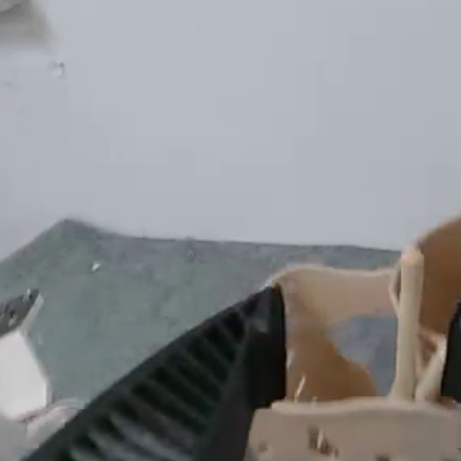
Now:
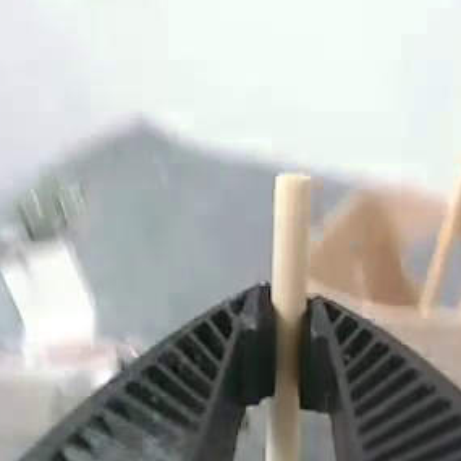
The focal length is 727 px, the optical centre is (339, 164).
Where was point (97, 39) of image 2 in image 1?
[11, 141]
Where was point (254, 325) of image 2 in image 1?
on the gripper
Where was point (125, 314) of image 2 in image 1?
hidden
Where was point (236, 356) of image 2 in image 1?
on the gripper
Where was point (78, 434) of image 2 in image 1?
on the gripper
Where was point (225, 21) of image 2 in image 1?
[137, 104]
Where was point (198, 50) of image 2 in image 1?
[115, 137]
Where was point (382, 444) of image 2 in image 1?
on the gripper
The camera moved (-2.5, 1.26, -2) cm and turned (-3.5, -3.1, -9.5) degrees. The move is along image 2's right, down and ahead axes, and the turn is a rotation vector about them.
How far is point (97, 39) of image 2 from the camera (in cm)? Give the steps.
In image 1: (11, 141)
Lens distortion: small
Without the rotation = (11, 141) rotated by (3.5, 3.1, 9.5) degrees = (67, 48)
Shift in x = 67 - 97 = -30 px
Pixels from centre = 67 - 339 = -272 px
Depth = (focal length * move right - pixels from centre * move ahead) / shift = (727 * (-2.5) - (-272) * (-2)) / (-30) = (-1817.5 - 544) / (-30) = -2361.5 / (-30) = 78.7 cm
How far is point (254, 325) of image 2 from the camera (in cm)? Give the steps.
In image 1: it moves with the camera, so can't triangulate
Estimated depth ≈ 11.3 cm
